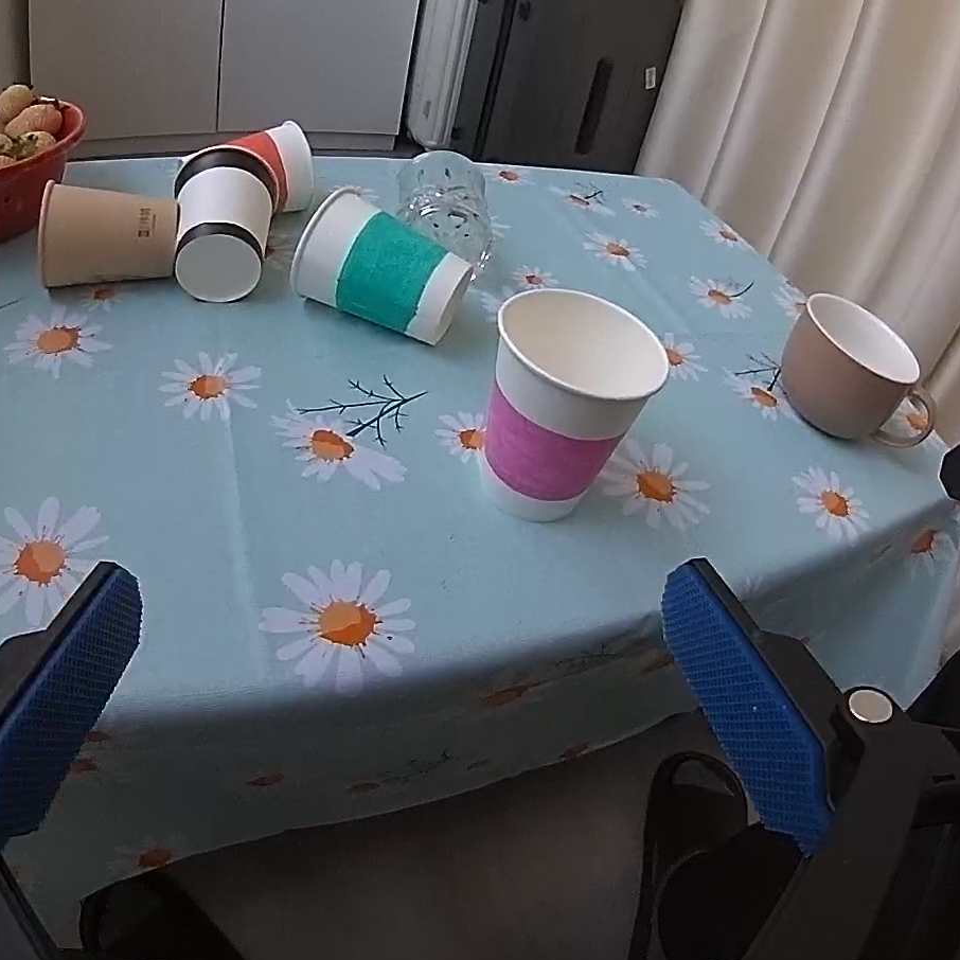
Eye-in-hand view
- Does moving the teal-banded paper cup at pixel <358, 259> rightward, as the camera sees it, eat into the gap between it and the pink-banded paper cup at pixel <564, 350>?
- yes
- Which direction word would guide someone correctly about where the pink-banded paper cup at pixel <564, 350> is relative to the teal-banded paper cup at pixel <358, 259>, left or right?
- right
